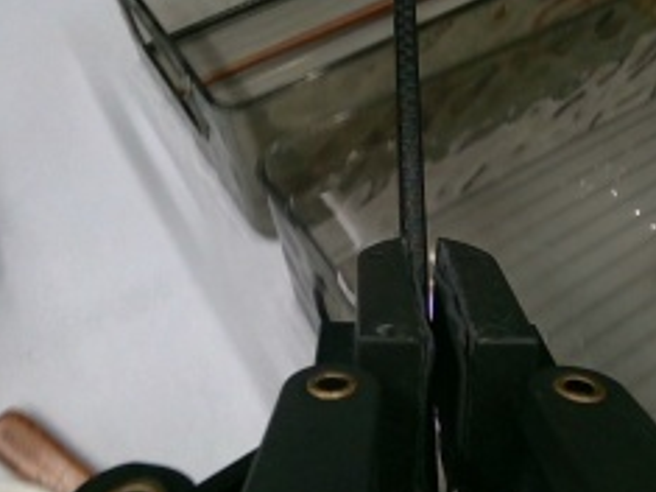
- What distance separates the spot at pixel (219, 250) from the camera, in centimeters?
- 25.6 cm.
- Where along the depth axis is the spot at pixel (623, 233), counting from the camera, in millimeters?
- 241 mm.
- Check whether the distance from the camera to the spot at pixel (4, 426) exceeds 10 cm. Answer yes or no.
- Yes.
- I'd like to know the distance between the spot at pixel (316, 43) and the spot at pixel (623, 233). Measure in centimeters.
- 18.2 cm.
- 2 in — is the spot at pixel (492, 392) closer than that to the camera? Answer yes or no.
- No.
